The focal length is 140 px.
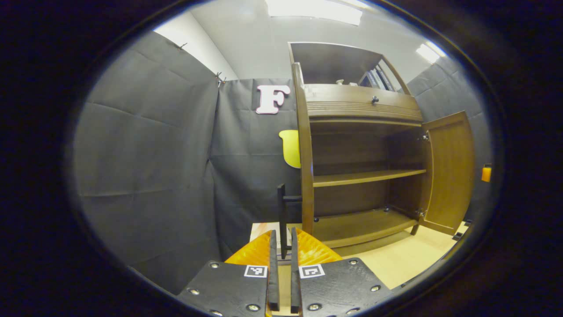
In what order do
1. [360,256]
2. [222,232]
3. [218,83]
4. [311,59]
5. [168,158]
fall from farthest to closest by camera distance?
[218,83], [222,232], [311,59], [168,158], [360,256]

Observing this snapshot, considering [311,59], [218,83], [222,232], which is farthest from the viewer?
[218,83]

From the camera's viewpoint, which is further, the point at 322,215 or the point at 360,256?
the point at 322,215

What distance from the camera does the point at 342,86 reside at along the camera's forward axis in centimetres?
44.6

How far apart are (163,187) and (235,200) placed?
55.1cm

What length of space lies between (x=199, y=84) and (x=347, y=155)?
1248mm

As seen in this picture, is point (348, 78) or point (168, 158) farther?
point (348, 78)

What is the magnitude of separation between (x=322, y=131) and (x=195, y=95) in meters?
0.957

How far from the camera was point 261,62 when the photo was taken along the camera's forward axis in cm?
217.2

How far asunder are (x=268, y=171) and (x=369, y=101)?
80.9 cm

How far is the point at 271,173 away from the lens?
1.014m

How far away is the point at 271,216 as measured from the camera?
0.994 meters

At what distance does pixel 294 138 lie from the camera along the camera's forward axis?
3.423ft

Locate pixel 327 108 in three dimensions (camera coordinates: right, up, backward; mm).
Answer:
(163, 205, -444)

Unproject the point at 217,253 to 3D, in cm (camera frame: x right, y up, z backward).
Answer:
(-43.6, -73.2, -69.0)

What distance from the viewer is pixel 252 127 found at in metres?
1.060

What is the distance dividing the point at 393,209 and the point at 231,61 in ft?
11.138

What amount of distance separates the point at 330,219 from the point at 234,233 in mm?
739

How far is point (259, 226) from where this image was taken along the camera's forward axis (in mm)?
637

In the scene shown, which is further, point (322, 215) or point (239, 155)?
point (239, 155)

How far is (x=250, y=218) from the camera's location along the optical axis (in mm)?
976

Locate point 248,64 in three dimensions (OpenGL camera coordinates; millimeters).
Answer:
(-656, 2219, -2197)

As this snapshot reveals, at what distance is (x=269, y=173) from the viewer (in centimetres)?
101.3
